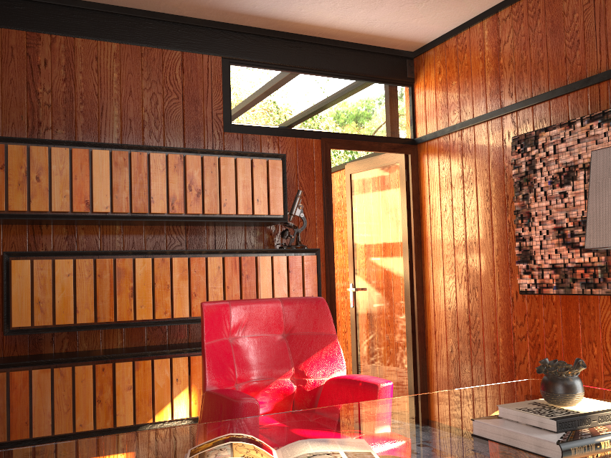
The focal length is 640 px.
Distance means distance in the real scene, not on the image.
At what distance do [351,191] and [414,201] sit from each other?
27.2 inches

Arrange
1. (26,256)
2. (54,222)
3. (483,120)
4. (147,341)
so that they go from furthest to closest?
1. (483,120)
2. (147,341)
3. (54,222)
4. (26,256)

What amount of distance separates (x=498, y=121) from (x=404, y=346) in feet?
5.46

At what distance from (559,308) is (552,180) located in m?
0.66

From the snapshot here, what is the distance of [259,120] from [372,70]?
90cm

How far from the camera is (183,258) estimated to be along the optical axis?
130 inches

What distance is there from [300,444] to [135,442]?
0.45m

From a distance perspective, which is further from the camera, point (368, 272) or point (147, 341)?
point (368, 272)

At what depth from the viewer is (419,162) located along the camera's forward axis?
14.4 feet

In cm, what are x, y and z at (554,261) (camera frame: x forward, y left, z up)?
(322, -127, -17)

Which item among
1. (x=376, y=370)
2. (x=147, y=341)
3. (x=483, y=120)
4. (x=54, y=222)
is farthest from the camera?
(x=376, y=370)

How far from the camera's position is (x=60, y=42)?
3.44m

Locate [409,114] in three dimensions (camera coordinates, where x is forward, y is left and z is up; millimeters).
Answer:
(4437, -726, 797)

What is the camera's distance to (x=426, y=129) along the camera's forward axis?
4.32 m

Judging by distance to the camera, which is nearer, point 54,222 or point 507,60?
point 54,222

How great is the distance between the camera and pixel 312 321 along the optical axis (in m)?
2.67

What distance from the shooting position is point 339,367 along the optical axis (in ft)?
8.46

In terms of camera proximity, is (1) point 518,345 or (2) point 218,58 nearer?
(1) point 518,345

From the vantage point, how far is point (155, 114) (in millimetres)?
3633

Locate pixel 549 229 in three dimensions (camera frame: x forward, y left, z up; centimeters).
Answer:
(326, -126, 0)

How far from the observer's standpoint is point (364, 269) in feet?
15.7

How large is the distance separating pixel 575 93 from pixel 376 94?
1442mm

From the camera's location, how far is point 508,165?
3.62 m
